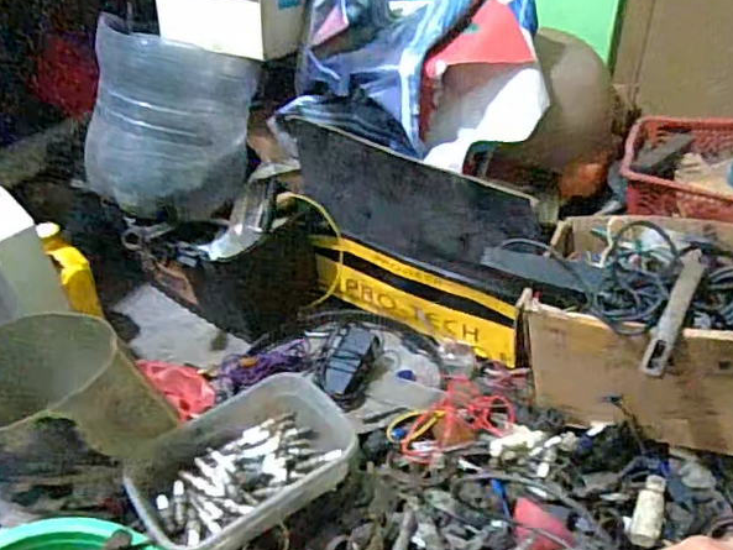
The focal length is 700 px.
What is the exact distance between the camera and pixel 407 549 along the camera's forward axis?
0.829 m

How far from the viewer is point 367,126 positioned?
991 millimetres

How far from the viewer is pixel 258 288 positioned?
1179 millimetres

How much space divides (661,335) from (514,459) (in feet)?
0.874

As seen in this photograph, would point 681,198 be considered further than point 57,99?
No

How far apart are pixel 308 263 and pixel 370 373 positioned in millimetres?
213

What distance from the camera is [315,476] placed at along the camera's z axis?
2.665ft

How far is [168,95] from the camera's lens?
1.049 meters

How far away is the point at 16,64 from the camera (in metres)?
1.058

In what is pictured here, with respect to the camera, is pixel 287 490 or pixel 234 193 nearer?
pixel 287 490

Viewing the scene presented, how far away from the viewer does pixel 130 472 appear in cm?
82.2

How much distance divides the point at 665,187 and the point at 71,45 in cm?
90.7

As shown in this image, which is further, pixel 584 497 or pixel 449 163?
pixel 449 163

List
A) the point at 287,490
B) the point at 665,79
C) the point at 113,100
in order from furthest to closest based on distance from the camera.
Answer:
1. the point at 665,79
2. the point at 113,100
3. the point at 287,490

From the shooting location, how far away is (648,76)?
1.148m

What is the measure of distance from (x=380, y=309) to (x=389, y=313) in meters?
0.019

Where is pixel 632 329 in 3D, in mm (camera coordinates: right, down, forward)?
(300, 61, 777)

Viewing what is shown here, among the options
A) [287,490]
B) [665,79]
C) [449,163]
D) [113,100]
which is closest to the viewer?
[287,490]

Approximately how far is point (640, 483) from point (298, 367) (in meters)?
0.522

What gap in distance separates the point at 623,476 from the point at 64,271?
836 millimetres

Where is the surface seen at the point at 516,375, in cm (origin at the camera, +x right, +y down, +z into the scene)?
(23.1, 15.5, 107.3)

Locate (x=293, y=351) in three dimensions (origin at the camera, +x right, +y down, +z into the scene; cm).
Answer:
(-11.3, 12.0, 111.4)

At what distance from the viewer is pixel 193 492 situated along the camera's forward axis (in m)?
0.851
